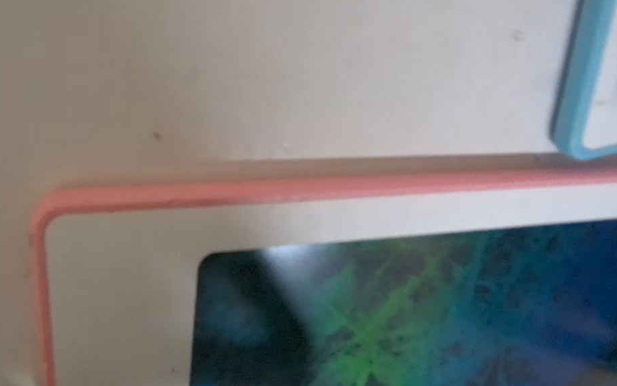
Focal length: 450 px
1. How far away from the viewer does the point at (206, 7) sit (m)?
0.069
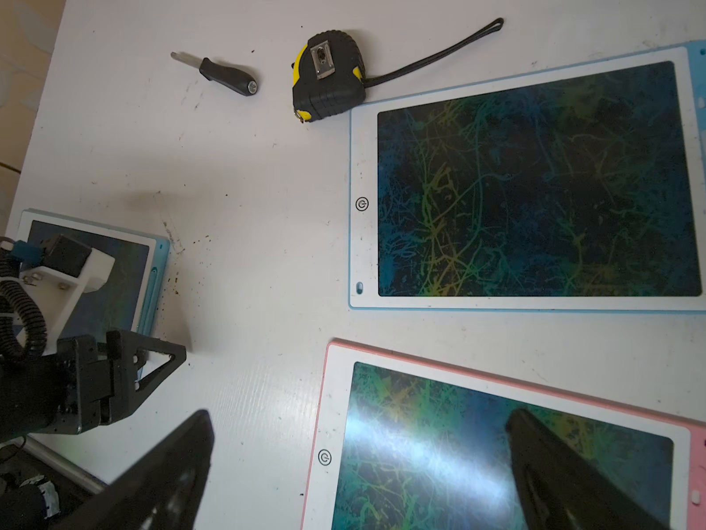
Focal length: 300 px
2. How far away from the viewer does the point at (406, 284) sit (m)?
0.263
